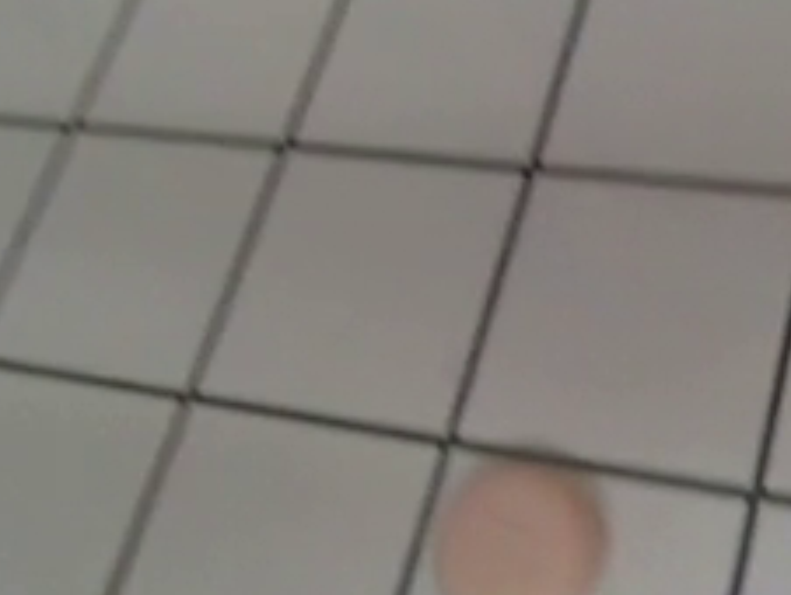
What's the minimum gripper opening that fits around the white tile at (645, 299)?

roughly 3.7 inches

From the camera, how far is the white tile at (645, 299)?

roughly 17.4 inches

